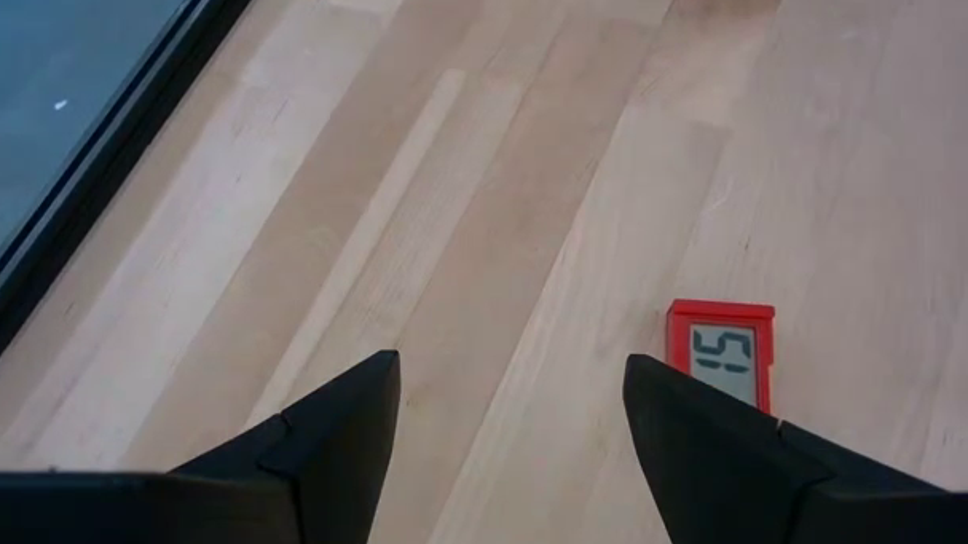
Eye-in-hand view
the red clock left or right of hand: Right.
fingertips to the red clock along approach axis: 3 inches.
